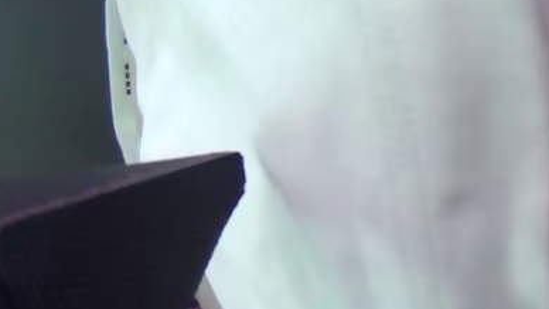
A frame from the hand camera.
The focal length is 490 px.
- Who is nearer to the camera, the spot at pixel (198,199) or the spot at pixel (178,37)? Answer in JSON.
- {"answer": "spot at pixel (198,199)"}
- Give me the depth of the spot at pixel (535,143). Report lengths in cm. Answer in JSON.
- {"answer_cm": 6.0}
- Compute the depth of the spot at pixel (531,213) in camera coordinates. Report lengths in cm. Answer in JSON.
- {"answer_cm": 6.1}
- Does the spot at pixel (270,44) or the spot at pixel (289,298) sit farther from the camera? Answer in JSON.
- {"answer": "spot at pixel (289,298)"}
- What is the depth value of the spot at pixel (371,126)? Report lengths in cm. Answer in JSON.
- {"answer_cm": 7.2}
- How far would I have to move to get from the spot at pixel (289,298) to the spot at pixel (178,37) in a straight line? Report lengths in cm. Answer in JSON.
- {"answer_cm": 8.6}
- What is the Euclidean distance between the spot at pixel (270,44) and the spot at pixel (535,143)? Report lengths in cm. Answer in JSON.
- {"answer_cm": 5.1}
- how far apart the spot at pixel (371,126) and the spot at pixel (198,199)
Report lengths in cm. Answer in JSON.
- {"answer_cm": 3.8}
